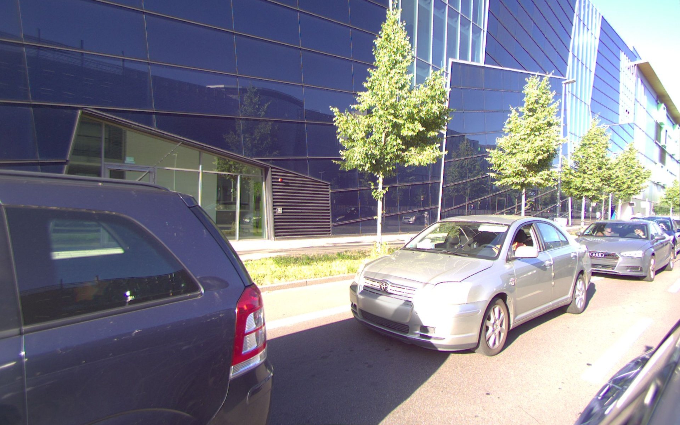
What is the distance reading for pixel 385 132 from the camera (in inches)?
403

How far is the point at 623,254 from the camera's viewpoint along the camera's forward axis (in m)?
8.17

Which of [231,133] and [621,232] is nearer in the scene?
[621,232]

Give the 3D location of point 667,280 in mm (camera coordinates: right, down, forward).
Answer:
(7555, 1571, 8001)

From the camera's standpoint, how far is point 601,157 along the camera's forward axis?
22060 mm

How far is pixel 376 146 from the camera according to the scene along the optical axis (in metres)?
10.6

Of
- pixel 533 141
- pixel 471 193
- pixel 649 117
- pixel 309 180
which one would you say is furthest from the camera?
pixel 649 117

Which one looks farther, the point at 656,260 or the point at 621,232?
the point at 621,232

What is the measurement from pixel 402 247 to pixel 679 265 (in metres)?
10.7

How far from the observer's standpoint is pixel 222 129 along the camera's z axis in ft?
37.9

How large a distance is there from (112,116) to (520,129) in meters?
16.5

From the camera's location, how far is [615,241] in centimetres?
847

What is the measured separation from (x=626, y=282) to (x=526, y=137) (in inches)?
409

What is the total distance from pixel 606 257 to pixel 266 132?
1053 cm

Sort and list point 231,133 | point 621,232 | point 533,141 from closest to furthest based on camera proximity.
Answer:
1. point 621,232
2. point 231,133
3. point 533,141

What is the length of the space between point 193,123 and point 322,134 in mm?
5067

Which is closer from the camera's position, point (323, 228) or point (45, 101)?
point (45, 101)

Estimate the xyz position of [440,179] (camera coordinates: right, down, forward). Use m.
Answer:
(5.87, -1.53, 19.61)

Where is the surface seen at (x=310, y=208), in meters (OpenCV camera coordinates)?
(-1.19, 0.00, 16.45)

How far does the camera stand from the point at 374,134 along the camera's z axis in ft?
34.5

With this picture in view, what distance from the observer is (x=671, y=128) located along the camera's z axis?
2742 inches

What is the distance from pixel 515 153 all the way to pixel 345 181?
26.9 feet

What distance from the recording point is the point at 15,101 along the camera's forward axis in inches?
327
